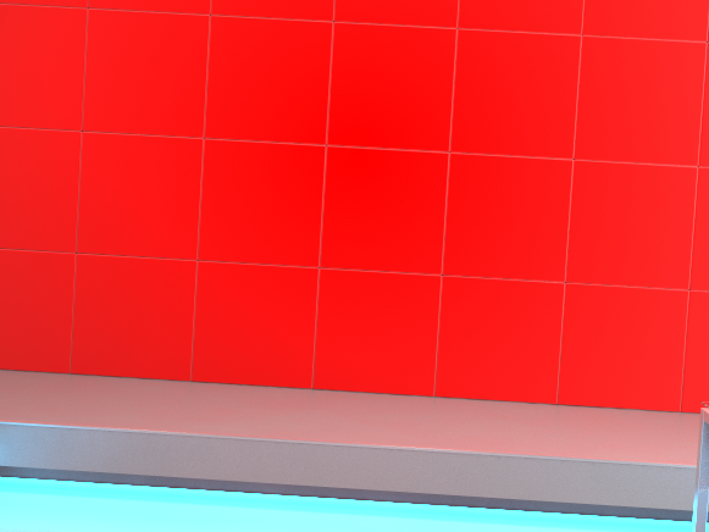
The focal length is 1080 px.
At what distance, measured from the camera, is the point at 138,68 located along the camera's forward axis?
14.2 ft

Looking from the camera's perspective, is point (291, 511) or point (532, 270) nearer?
point (291, 511)

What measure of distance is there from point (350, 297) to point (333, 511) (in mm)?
983

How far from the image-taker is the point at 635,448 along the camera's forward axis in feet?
12.7

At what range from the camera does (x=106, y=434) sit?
3674mm

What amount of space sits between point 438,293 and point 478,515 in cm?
97

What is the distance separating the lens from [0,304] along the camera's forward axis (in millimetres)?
4437

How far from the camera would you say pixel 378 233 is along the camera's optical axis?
440 cm

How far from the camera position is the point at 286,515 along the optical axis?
368 centimetres

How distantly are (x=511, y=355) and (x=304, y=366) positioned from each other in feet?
2.78

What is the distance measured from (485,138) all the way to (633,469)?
1.43 meters

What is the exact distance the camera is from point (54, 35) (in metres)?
4.33

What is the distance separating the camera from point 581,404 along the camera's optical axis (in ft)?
14.7

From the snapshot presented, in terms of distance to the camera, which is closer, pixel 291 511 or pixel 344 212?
pixel 291 511

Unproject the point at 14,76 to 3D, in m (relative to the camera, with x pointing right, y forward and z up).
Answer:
(-1.39, 4.34, 0.77)

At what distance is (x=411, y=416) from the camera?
13.5ft

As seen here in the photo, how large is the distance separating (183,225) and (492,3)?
154cm

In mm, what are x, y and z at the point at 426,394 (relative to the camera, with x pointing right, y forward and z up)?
(293, 4472, -524)

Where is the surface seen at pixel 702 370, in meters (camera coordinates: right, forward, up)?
(1.41, 4.45, -0.42)

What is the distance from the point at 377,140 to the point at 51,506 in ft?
6.10
